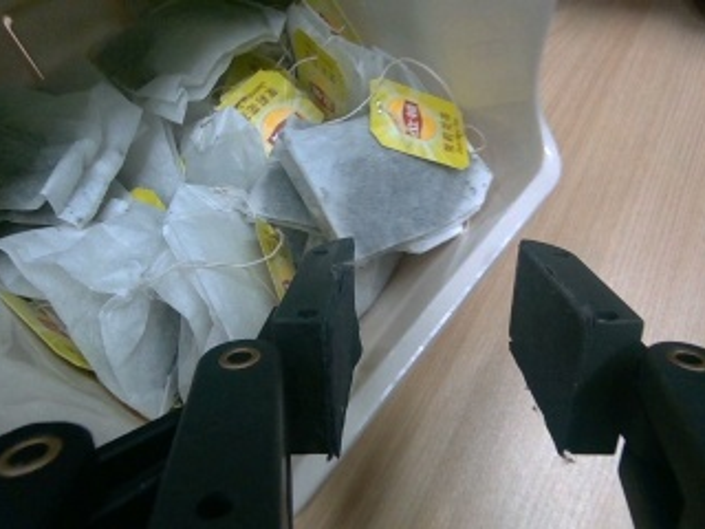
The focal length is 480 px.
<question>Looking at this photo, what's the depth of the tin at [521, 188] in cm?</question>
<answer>14</answer>
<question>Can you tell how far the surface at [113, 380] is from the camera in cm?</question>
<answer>11</answer>
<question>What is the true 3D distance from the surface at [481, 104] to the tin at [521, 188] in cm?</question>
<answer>3</answer>
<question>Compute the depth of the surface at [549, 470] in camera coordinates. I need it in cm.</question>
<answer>15</answer>
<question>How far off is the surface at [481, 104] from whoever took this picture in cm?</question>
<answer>16</answer>
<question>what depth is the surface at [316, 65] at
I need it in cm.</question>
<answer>15</answer>
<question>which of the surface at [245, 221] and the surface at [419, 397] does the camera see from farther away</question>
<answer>surface at [419, 397]</answer>
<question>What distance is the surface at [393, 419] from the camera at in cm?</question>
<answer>16</answer>
